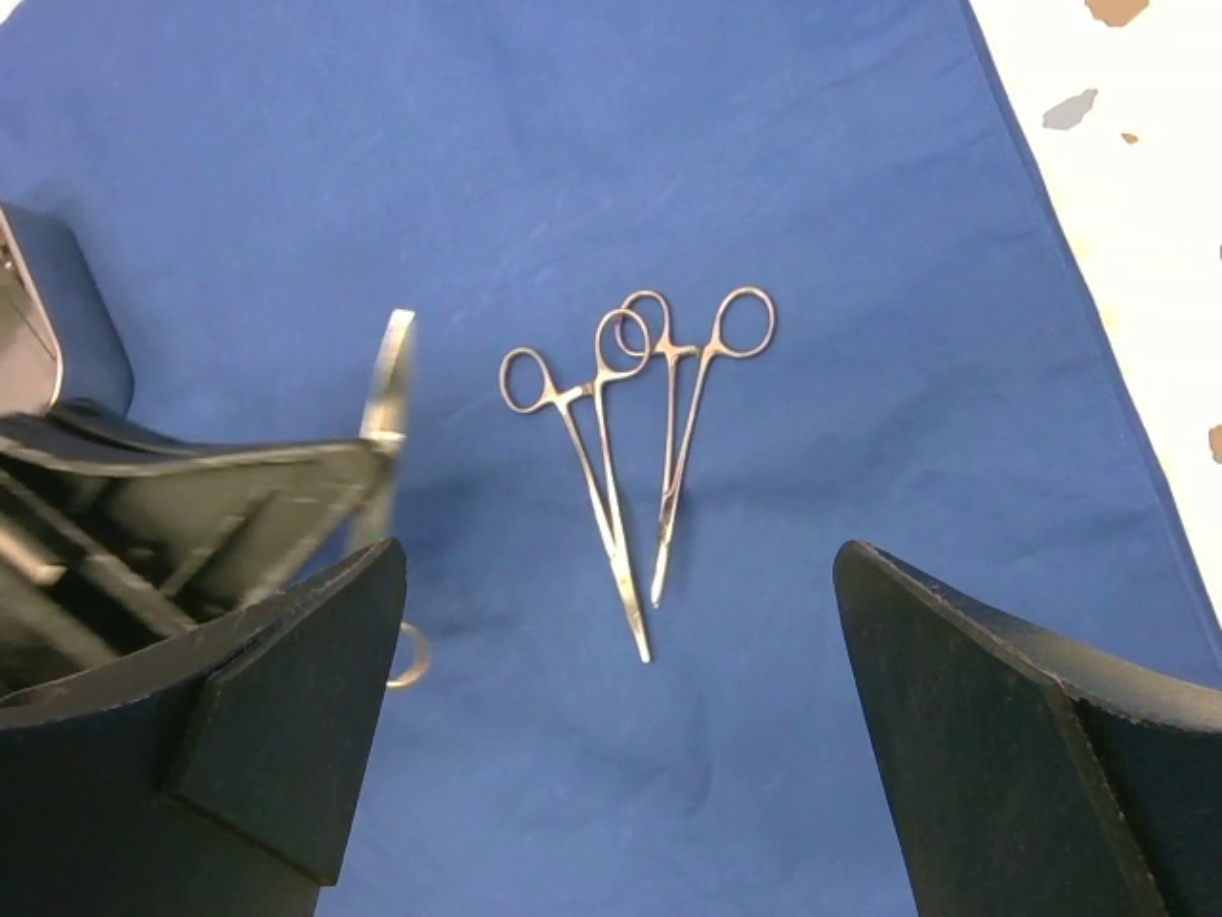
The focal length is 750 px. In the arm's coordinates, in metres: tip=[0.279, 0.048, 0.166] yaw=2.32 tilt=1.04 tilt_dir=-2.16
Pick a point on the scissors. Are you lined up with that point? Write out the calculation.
Scissors: pixel (604, 373)
Spot straight below the gripper: (765, 559)
Gap right in the image ≈ -0.063 m
Gap up in the image ≈ 0.075 m
Image right, in the arm's axes = (cos(yaw), sin(yaw)) = (cos(2.32), sin(2.32)) = (-0.681, 0.732)
Image up, in the arm's axes = (-sin(yaw), cos(yaw)) = (-0.732, -0.681)
Move = gap right × image right + gap up × image up = -0.063 × (-0.681, 0.732) + 0.075 × (-0.732, -0.681) = (-0.012, -0.097) m
New position = tip + move = (0.279, 0.048) + (-0.012, -0.097) = (0.267, -0.049) m
Distance to move = √((-0.012)² + (-0.097)²) = 0.098 m
Lined up (within 0.02 m)? 0.098 ≥ 0.02, so no
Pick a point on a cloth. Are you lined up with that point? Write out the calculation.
Cloth: pixel (273, 176)
Spot straight below the gripper: (765, 559)
Gap right in the image ≈ -0.248 m
Gap up in the image ≈ 0.196 m
Image right, in the arm's axes = (cos(yaw), sin(yaw)) = (cos(2.32), sin(2.32)) = (-0.681, 0.732)
Image up, in the arm's axes = (-sin(yaw), cos(yaw)) = (-0.732, -0.681)
Move = gap right × image right + gap up × image up = -0.248 × (-0.681, 0.732) + 0.196 × (-0.732, -0.681) = (0.025, -0.315) m
New position = tip + move = (0.279, 0.048) + (0.025, -0.315) = (0.304, -0.267) m
Distance to move = √(0.025² + (-0.315)²) = 0.316 m
Lined up (within 0.02 m)? 0.316 ≥ 0.02, so no
